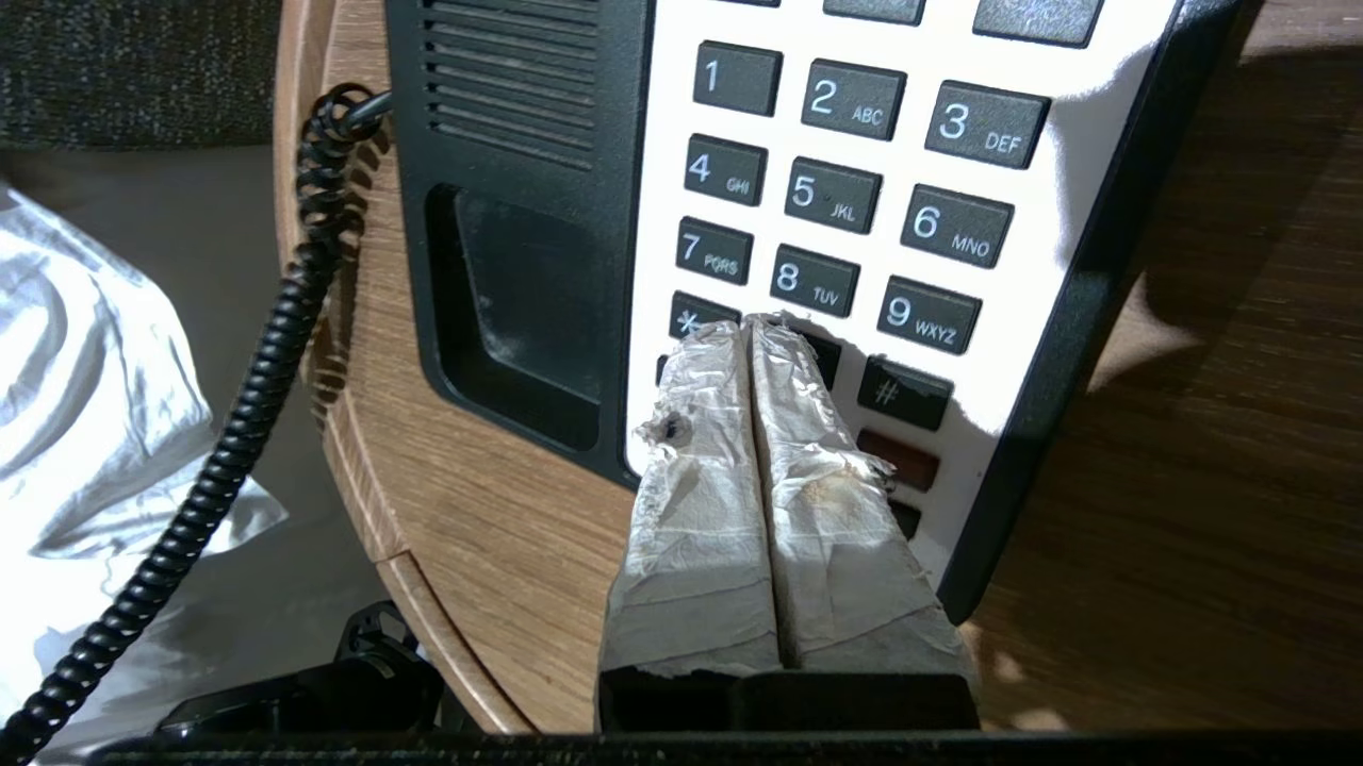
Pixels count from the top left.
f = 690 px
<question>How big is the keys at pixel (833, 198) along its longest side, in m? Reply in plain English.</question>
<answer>The longest measurement of the keys at pixel (833, 198) is around 0.014 m.</answer>
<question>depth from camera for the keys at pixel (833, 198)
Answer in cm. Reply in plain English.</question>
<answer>The depth of the keys at pixel (833, 198) is 10.8 cm.</answer>
